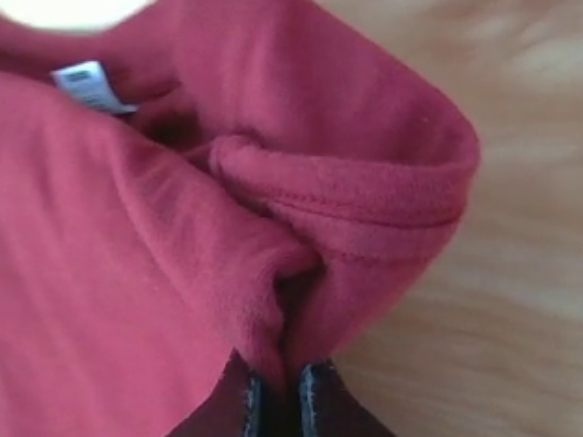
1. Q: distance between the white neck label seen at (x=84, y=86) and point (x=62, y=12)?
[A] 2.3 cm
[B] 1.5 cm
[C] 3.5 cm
[C] 3.5 cm
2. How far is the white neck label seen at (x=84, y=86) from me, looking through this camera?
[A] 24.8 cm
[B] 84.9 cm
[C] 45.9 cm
[A] 24.8 cm
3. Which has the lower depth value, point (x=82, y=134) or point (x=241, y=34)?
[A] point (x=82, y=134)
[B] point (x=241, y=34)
[B] point (x=241, y=34)
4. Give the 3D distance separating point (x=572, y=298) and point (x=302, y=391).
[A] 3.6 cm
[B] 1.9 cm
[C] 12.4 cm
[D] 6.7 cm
[C] 12.4 cm
